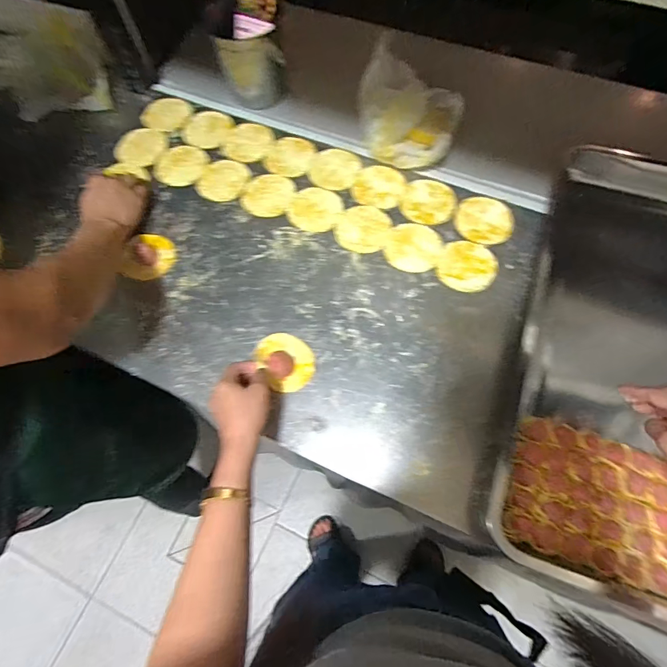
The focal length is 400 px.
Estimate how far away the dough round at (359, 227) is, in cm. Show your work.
Edge pixels: (333, 229), (390, 229)
Actual size ~ 9.1 cm
Apparent size = 390 - 333 = 57 px
Distance = focal length * actual size / apparent size = 400 * 9.1 / 57 = 63.9 cm
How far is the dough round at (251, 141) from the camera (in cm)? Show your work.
Edge pixels: (259, 124), (236, 161)
Actual size ~ 7.7 cm
Apparent size = sqrt((259 - 236)**2 + (161 - 124)**2) = 44 px
Distance = focal length * actual size / apparent size = 400 * 7.7 / 44 = 70.0 cm
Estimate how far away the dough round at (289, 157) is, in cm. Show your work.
Edge pixels: (269, 150), (309, 168)
Actual size ~ 7.6 cm
Apparent size = sqrt((309 - 269)**2 + (168 - 150)**2) = 44 px
Distance = focal length * actual size / apparent size = 400 * 7.6 / 44 = 69.1 cm
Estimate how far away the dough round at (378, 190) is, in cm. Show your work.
Edge pixels: (354, 180), (403, 192)
Actual size ~ 8.3 cm
Apparent size = sqrt((403 - 354)**2 + (192 - 180)**2) = 50 px
Distance = focal length * actual size / apparent size = 400 * 8.3 / 50 = 66.4 cm
